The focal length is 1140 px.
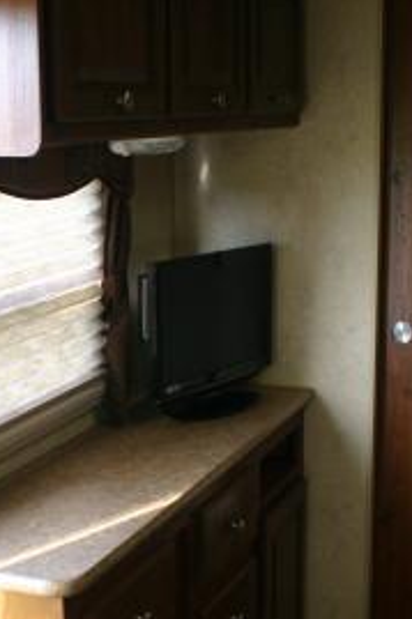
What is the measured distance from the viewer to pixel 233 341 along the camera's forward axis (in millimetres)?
3362

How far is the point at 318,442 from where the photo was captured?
3.58 m

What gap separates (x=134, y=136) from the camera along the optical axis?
2399 mm

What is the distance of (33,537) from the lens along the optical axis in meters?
2.37

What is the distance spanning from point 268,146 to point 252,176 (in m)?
0.10

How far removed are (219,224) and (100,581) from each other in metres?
1.57

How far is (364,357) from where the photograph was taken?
11.4 ft

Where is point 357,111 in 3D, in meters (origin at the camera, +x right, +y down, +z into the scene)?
(0.44, -0.58, 3.38)

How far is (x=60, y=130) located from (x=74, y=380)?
115cm

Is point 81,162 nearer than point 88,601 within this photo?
No

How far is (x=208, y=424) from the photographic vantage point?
3.20m

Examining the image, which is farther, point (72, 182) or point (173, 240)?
point (173, 240)

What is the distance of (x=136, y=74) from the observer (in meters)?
2.36

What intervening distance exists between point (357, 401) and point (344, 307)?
296mm

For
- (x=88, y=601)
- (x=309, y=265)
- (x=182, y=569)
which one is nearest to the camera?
(x=88, y=601)

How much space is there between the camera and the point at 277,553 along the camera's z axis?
3.34m

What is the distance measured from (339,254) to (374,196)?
20cm

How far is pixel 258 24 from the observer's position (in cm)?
303

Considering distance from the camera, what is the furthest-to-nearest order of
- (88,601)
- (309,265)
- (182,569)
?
(309,265)
(182,569)
(88,601)

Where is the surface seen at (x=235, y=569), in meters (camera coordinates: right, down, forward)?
(0.08, 0.70, 3.02)

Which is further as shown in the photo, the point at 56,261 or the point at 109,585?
the point at 56,261

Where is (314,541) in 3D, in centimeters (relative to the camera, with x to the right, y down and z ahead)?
(35, 75, 363)

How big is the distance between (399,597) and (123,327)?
4.42ft
